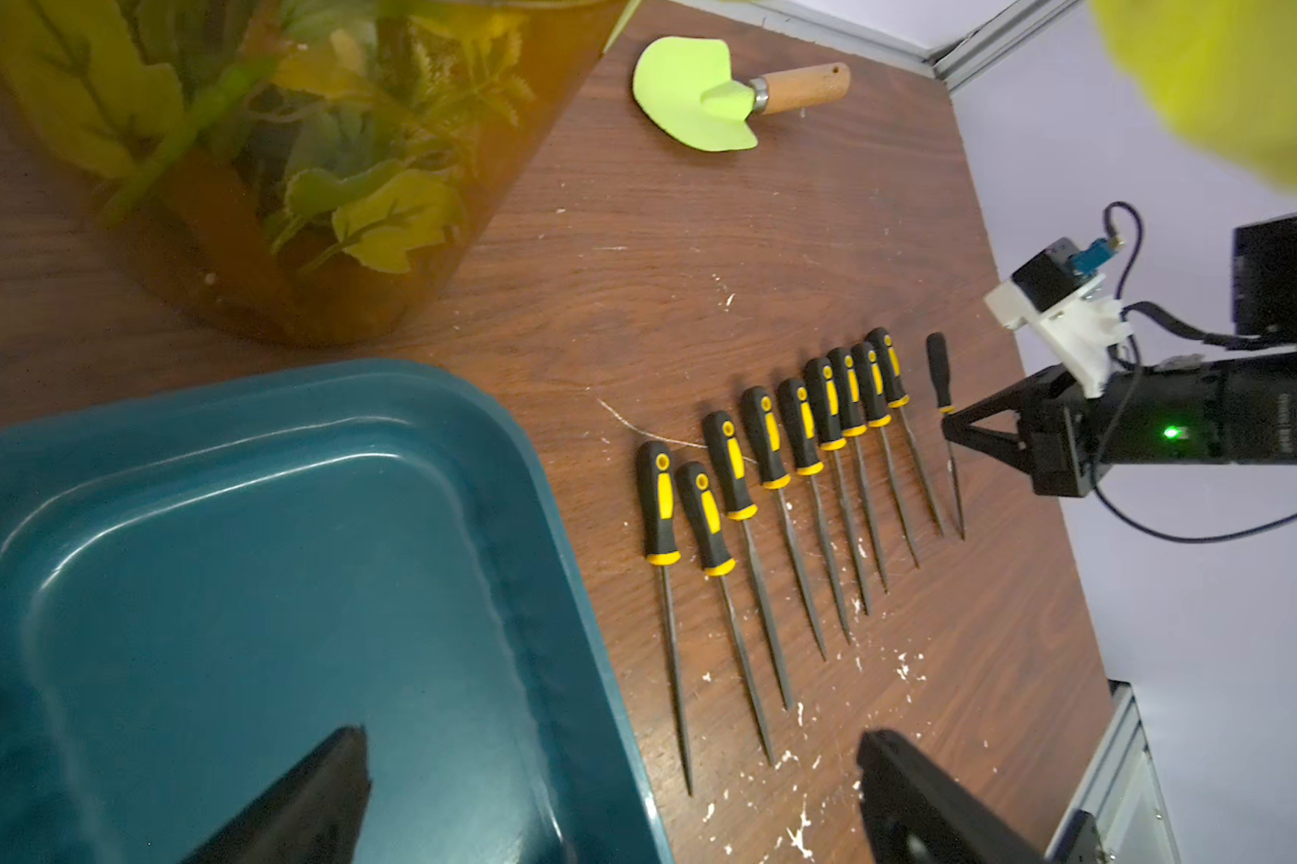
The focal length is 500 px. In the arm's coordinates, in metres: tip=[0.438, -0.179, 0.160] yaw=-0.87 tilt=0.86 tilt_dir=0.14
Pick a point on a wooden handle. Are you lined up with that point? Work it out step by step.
Wooden handle: at (802, 87)
Going straight down, the gripper lands at: (435, 653)
Offset right in the image ≈ 0.231 m
Offset up in the image ≈ 0.357 m
Image right, in the arm's axes = (cos(yaw), sin(yaw)) = (cos(-0.87), sin(-0.87)) = (0.645, -0.764)
Image up, in the arm's axes = (-sin(yaw), cos(yaw)) = (0.764, 0.645)
Move = offset right × image right + offset up × image up = 0.231 × (0.645, -0.764) + 0.357 × (0.764, 0.645) = (0.422, 0.054) m
Goal = tip + move = (0.438, -0.179) + (0.422, 0.054) = (0.860, -0.125) m
Length of the move = √(0.422² + 0.054²) = 0.425 m
Lined up (within 0.02 m)? 0.425 ≥ 0.02, so no
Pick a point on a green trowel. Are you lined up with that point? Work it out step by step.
Green trowel: at (692, 99)
Going straight down, the gripper lands at: (435, 653)
Offset right in the image ≈ 0.147 m
Offset up in the image ≈ 0.326 m
Image right, in the arm's axes = (cos(yaw), sin(yaw)) = (cos(-0.87), sin(-0.87)) = (0.645, -0.764)
Image up, in the arm's axes = (-sin(yaw), cos(yaw)) = (0.764, 0.645)
Move = offset right × image right + offset up × image up = 0.147 × (0.645, -0.764) + 0.326 × (0.764, 0.645) = (0.344, 0.098) m
Goal = tip + move = (0.438, -0.179) + (0.344, 0.098) = (0.782, -0.081) m
Length of the move = √(0.344² + 0.098²) = 0.358 m
Lined up (within 0.02 m)? 0.358 ≥ 0.02, so no
